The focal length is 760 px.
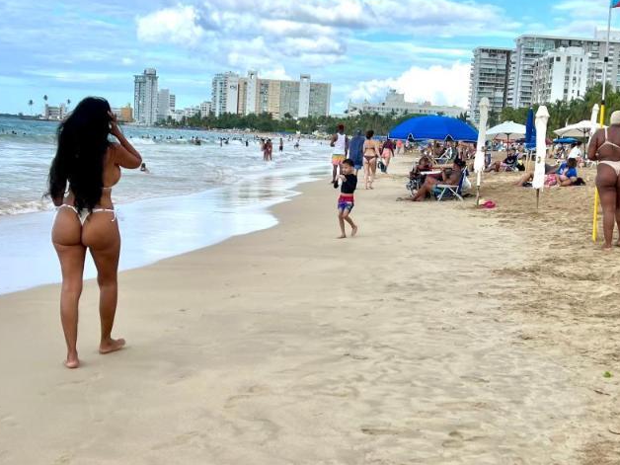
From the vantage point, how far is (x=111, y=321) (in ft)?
16.3

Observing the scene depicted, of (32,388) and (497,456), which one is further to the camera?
(32,388)

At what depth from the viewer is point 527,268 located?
838 cm

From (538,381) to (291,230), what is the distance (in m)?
8.40

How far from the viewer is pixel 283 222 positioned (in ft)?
45.7

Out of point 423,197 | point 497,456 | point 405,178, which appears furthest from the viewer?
point 405,178

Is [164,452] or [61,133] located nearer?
[164,452]

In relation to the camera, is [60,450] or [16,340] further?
[16,340]

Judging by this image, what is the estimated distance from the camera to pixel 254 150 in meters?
77.0

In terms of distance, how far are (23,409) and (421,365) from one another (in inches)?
89.4

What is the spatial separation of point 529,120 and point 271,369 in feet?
92.7

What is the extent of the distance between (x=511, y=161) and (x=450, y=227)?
2248 cm

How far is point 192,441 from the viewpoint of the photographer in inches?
138

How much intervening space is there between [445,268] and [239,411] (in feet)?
16.2

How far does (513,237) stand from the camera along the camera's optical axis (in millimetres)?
11383

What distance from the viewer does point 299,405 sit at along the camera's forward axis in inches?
156

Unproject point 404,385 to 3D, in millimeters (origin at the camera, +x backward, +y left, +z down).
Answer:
(-4300, -537, 868)

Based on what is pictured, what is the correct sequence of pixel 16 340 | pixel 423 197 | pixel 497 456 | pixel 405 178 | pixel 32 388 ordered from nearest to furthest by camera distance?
pixel 497 456
pixel 32 388
pixel 16 340
pixel 423 197
pixel 405 178

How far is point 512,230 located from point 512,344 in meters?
7.43

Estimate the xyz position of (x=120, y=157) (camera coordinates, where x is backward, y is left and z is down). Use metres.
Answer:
(-4.78, 1.17, -0.47)

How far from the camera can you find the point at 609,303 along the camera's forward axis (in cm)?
649

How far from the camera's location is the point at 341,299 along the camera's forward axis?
6.70 meters

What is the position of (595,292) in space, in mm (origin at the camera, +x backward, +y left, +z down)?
(-6968, -2657, 561)
